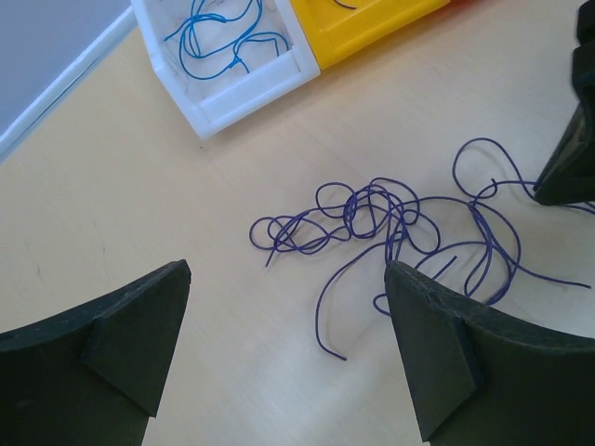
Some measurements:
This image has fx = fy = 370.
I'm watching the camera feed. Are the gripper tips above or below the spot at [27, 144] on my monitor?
below
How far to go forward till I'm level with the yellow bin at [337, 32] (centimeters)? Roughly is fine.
23 centimeters
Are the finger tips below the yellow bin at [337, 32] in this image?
yes
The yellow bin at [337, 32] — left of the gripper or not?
no
